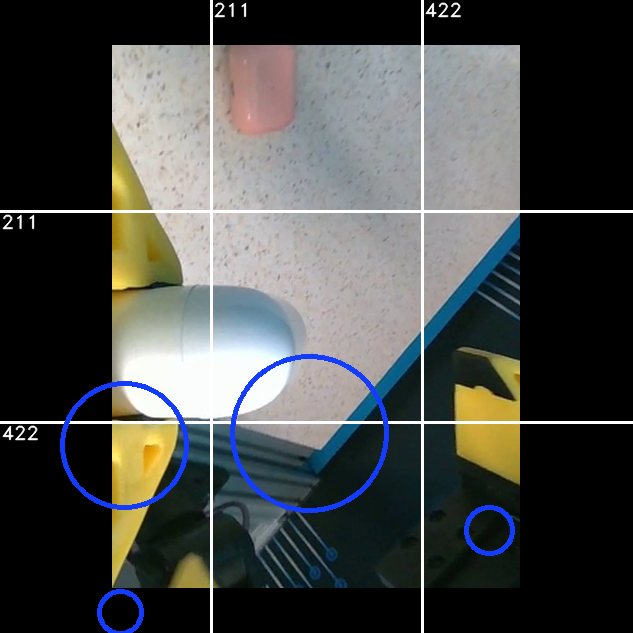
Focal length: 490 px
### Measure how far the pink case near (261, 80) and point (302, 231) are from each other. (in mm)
140 mm.

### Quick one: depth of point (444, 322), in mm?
726 mm.

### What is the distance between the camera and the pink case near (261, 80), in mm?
307 mm.

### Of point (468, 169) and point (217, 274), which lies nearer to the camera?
Point (217, 274).

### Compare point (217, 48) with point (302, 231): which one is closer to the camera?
Point (217, 48).

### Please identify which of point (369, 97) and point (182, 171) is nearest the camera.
Point (182, 171).

